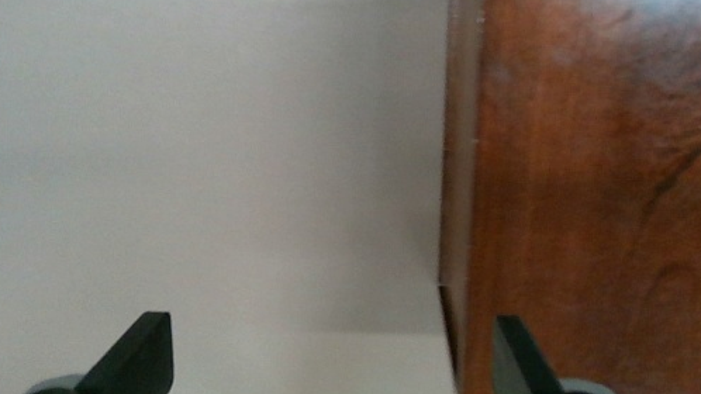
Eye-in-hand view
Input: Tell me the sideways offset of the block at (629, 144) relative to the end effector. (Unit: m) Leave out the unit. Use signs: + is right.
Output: 0.192
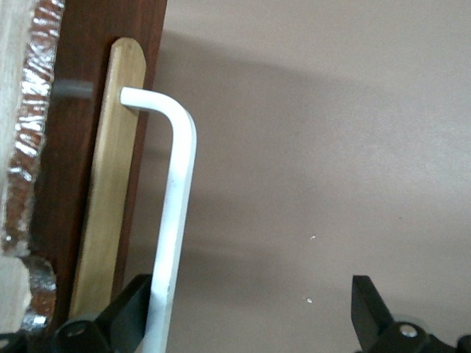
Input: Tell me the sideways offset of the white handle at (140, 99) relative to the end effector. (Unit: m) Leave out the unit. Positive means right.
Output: -0.045
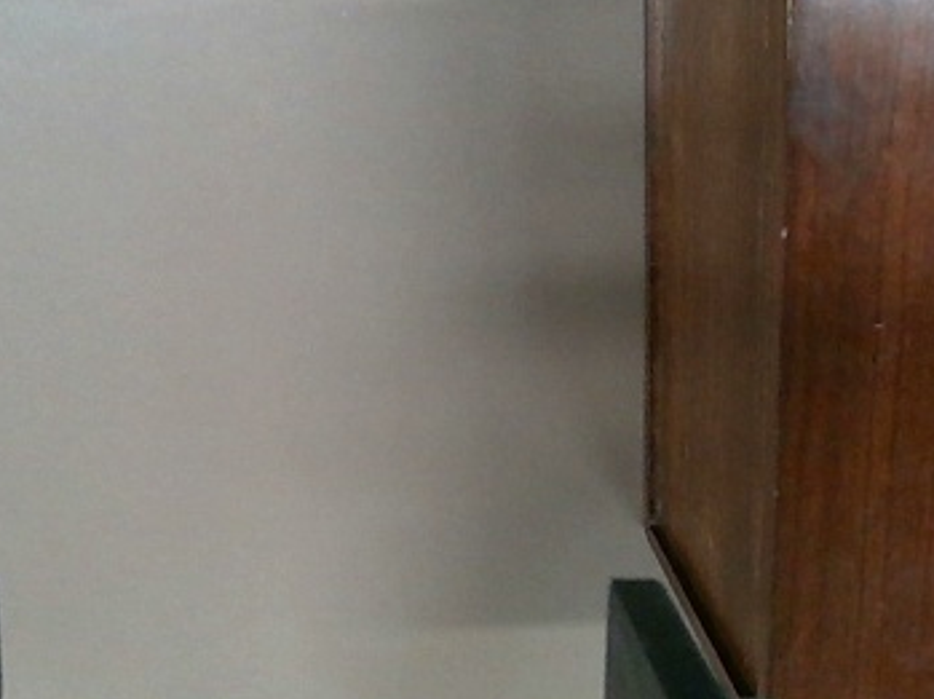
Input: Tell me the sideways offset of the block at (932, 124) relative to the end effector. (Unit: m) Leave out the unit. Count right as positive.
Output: 0.216
